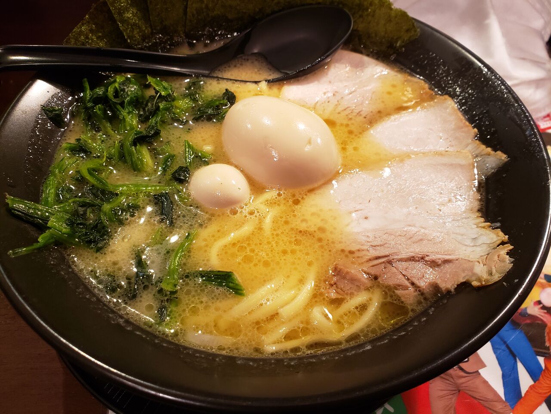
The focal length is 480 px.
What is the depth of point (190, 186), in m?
0.20
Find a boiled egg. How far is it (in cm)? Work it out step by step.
Location: (279, 142)
Edges: (224, 119), (338, 167)
Apparent size = √((338 - 224)² + (167 - 119)²) = 124 px
Physical size ≈ 5.2 cm
Distance = focal length × physical size / apparent size = 480 × 5.2 / 124 = 20.1 cm
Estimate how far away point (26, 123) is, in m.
0.19
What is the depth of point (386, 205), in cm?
20.5
